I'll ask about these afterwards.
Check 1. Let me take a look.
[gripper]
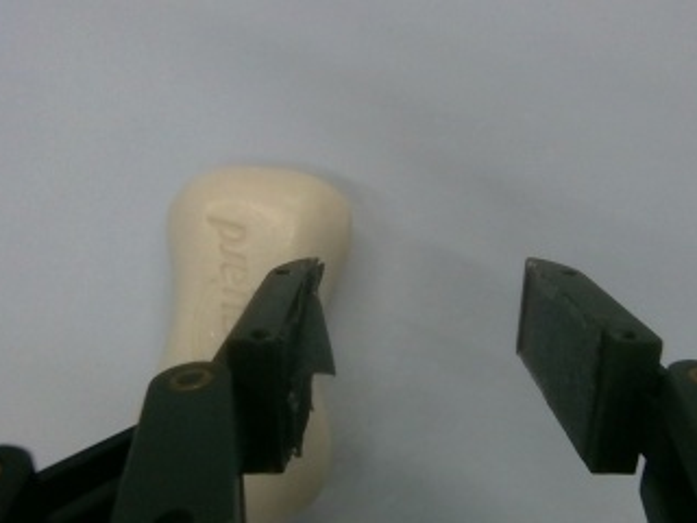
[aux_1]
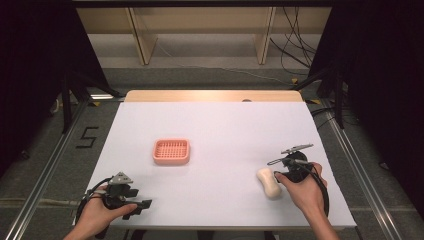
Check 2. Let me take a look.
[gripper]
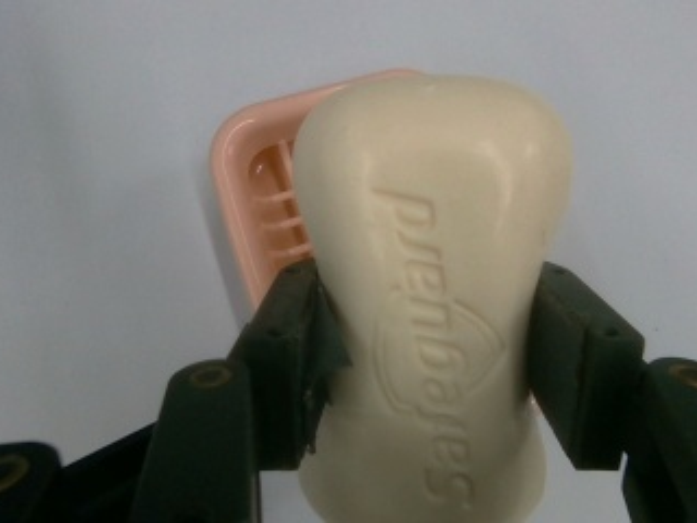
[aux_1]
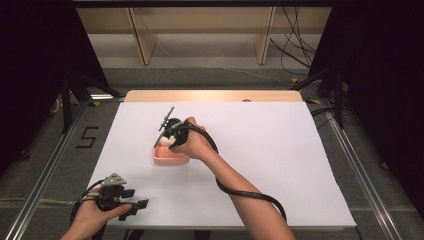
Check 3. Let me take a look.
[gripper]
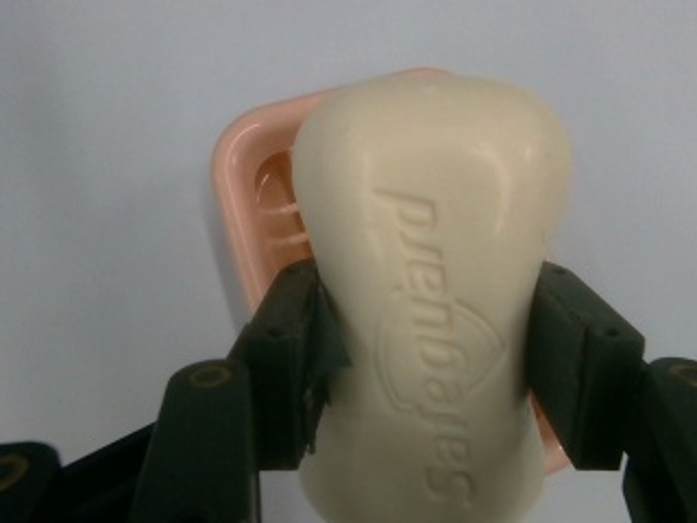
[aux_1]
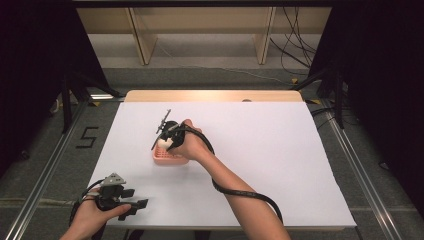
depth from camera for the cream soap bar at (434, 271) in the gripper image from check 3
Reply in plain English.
The camera sees the cream soap bar at (434, 271) in the gripper image from check 3 at a depth of 8.0 centimeters.
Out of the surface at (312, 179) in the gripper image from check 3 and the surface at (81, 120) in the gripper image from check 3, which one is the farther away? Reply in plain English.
Between the surface at (312, 179) in the gripper image from check 3 and the surface at (81, 120) in the gripper image from check 3, the object deeper in the scene is the surface at (81, 120) in the gripper image from check 3.
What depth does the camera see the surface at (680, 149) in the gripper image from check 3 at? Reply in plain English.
The surface at (680, 149) in the gripper image from check 3 sits 17.5 centimeters from the camera.
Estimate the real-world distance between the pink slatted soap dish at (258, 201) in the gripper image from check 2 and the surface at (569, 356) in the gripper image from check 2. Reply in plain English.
Measured in 3D, the distance from the pink slatted soap dish at (258, 201) in the gripper image from check 2 to the surface at (569, 356) in the gripper image from check 2 is 10.9 centimeters.
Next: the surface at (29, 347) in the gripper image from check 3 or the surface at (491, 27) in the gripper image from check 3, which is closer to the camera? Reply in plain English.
The surface at (29, 347) in the gripper image from check 3 and the surface at (491, 27) in the gripper image from check 3 differ in depth, and the closer of them is the surface at (29, 347) in the gripper image from check 3.
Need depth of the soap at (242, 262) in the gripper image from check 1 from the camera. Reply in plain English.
As far as I can tell, the soap at (242, 262) in the gripper image from check 1 is 13.0 centimeters from the camera.
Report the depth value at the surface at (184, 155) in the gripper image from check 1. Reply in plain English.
From the lens, the surface at (184, 155) in the gripper image from check 1 is about 16.4 centimeters away.
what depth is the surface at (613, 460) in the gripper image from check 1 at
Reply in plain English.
The surface at (613, 460) in the gripper image from check 1 sits 7.1 centimeters from the camera.
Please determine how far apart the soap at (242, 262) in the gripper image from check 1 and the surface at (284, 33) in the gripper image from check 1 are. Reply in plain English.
A string stretched from the soap at (242, 262) in the gripper image from check 1 to the surface at (284, 33) in the gripper image from check 1 would measure 9.3 centimeters.
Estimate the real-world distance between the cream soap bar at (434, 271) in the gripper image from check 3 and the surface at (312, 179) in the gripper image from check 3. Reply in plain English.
The distance separating the cream soap bar at (434, 271) in the gripper image from check 3 and the surface at (312, 179) in the gripper image from check 3 is roughly 2.7 centimeters.
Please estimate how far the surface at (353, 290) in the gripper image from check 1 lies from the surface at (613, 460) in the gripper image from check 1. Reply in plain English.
The distance separating the surface at (353, 290) in the gripper image from check 1 and the surface at (613, 460) in the gripper image from check 1 is roughly 9.5 centimeters.
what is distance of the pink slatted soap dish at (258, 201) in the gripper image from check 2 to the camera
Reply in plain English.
The distance from the camera to the pink slatted soap dish at (258, 201) in the gripper image from check 2 is 15.5 centimeters.
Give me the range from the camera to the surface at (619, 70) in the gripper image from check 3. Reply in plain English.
The distance between the lens and the surface at (619, 70) in the gripper image from check 3 is 17.9 centimeters.
